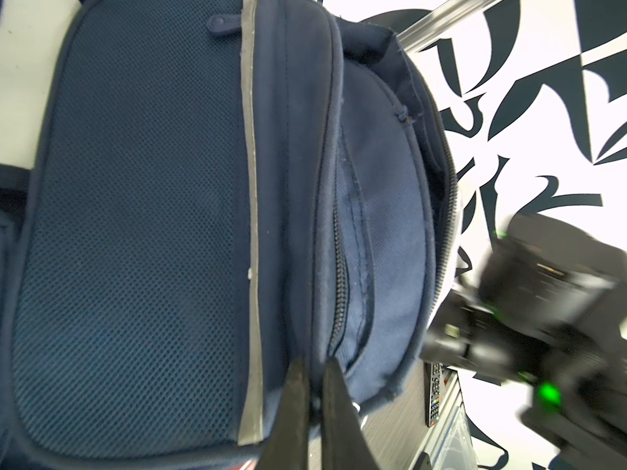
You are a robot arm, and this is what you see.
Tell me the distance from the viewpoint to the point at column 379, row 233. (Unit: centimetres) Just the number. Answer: 12.1
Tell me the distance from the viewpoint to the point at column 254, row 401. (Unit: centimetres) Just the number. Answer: 10.7
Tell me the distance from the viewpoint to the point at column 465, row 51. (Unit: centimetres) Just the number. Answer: 50.6
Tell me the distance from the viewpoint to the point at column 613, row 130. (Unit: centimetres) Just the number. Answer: 40.6
